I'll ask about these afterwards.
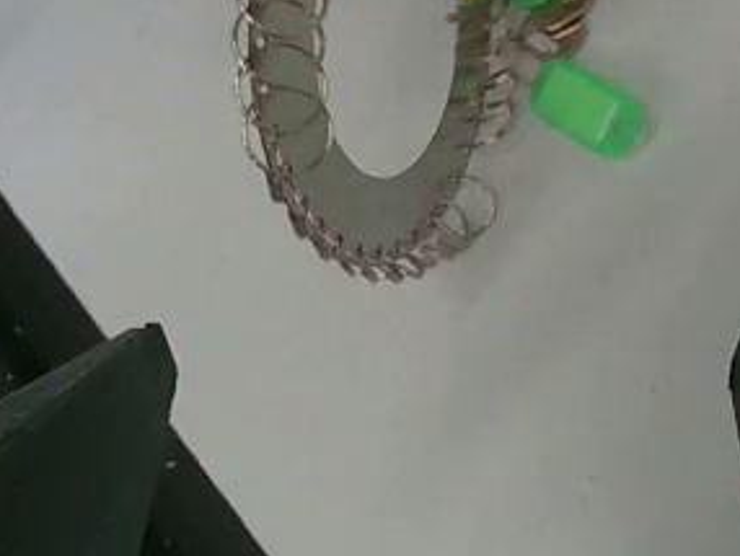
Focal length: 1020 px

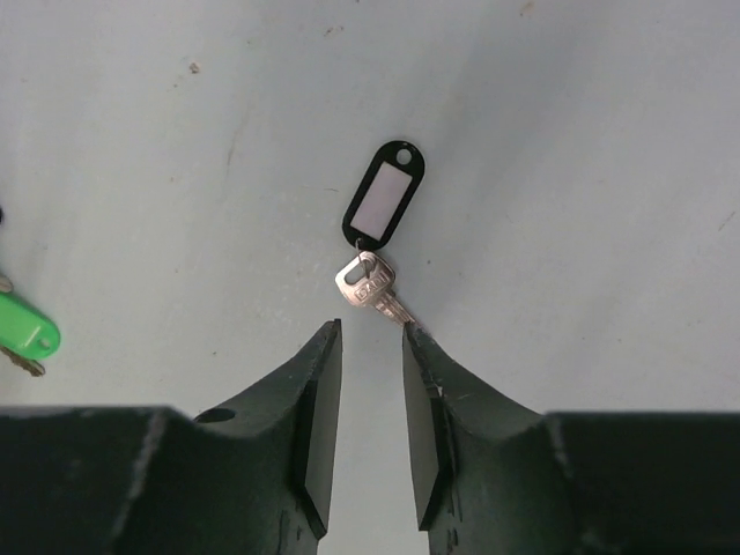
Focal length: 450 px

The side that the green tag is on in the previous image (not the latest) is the right.
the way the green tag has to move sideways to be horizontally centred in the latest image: right.
